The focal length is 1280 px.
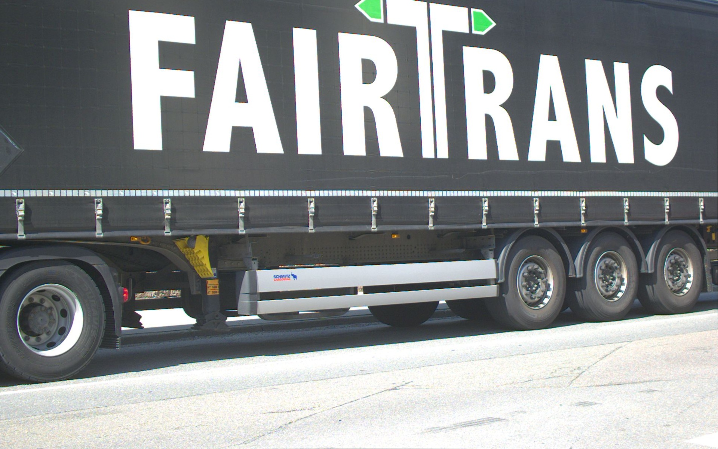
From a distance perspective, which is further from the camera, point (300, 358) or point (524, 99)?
point (524, 99)

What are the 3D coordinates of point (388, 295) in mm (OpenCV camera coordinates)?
(390, 915, 15568)

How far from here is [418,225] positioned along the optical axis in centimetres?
1317

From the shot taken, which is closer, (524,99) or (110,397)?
(110,397)

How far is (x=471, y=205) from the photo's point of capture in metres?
13.5

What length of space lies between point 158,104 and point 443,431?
4392mm

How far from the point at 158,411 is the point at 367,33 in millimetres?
5003

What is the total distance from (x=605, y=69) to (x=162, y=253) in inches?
219

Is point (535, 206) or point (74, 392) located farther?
point (535, 206)

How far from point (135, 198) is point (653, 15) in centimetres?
751

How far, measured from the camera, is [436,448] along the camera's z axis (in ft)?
25.0

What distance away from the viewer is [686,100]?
15930 millimetres

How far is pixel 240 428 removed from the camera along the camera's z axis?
834 centimetres

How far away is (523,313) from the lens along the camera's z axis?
14.0 meters

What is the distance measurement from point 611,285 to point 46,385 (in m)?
7.15

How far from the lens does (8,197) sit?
10115 mm

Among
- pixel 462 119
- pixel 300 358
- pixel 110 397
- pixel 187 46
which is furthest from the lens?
pixel 462 119

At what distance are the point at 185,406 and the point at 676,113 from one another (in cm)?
874

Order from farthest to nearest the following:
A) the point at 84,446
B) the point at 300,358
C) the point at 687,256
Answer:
1. the point at 687,256
2. the point at 300,358
3. the point at 84,446

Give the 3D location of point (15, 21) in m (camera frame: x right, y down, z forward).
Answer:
(-2.69, -1.55, 10.13)

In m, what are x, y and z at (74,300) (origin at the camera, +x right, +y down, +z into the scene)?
(-2.38, 0.68, 10.80)

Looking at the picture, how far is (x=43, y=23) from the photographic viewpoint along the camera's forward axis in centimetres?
1040

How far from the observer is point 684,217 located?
1570cm
